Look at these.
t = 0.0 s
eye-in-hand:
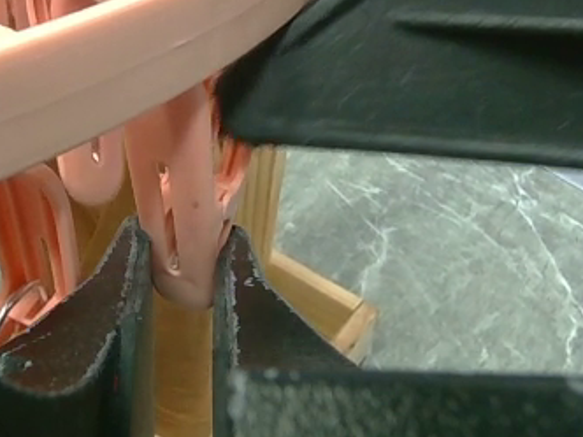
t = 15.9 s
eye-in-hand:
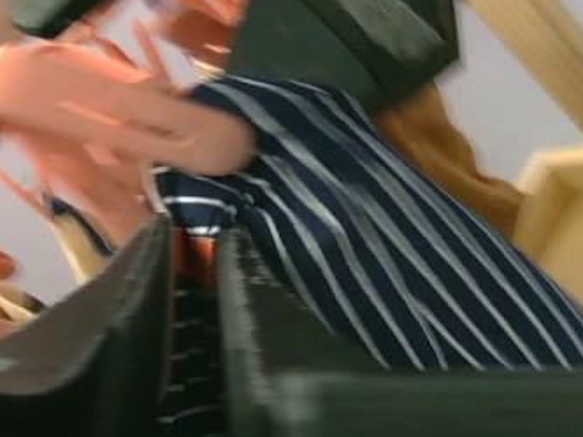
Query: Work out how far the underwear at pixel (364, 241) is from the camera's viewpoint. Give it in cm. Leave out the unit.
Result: 16.6
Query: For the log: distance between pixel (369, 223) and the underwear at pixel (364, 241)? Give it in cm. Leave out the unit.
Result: 0.5
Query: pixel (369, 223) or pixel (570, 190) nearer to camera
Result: pixel (369, 223)
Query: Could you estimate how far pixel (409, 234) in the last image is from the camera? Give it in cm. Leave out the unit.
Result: 17.1
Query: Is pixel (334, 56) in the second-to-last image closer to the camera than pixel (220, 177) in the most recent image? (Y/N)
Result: Y
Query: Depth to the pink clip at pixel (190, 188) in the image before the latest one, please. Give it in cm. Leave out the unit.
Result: 12.1
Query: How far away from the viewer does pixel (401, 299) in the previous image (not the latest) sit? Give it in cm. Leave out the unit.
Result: 64.6
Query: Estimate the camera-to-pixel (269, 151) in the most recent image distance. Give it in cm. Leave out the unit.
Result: 16.2
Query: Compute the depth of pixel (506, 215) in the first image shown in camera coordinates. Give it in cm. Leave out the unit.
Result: 76.5
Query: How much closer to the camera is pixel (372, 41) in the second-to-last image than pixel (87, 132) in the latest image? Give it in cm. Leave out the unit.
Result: 2.2
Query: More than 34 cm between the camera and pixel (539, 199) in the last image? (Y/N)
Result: Y
